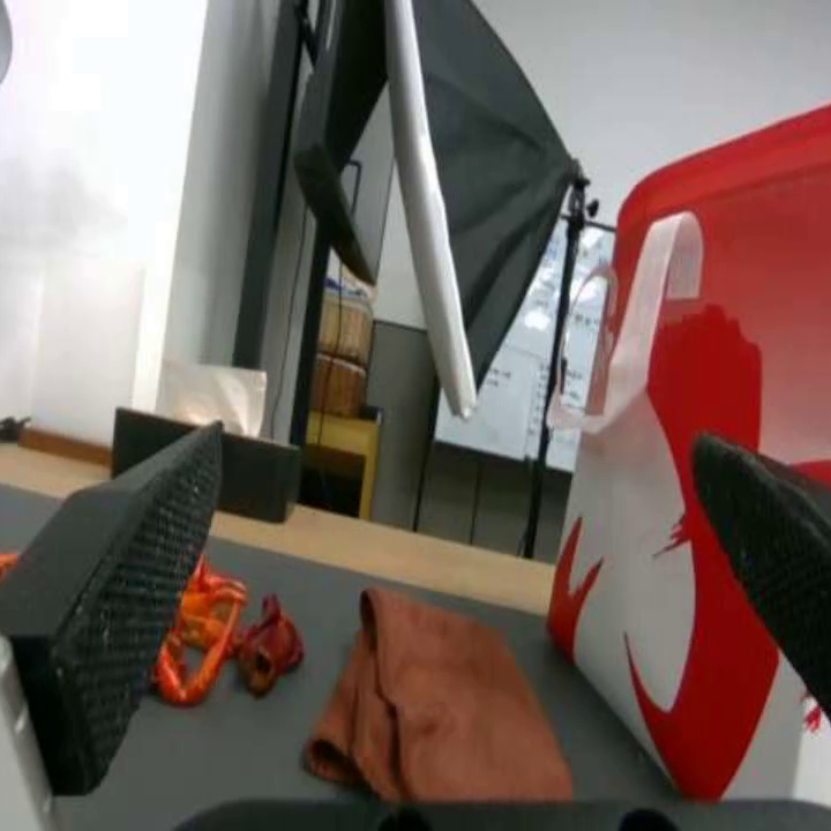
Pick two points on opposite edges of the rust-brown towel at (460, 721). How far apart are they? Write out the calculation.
Physical span ≈ 13.2 cm
Endpoints: (340, 678), (563, 759)
Apparent span = √((563 − 340)² + (759 − 678)²) = 237 px
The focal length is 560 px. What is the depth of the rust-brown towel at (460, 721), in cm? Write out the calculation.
Depth = focal length × physical span ÷ apparent span = 560 × 13.2 ÷ 237 = 31.2 cm
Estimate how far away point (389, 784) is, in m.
0.268
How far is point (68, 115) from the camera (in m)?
0.876
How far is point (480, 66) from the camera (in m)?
1.061
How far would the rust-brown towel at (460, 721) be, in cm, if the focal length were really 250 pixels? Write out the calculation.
Depth = focal length × physical span ÷ apparent span = 250 × 13.2 ÷ 237 = 13.9 cm
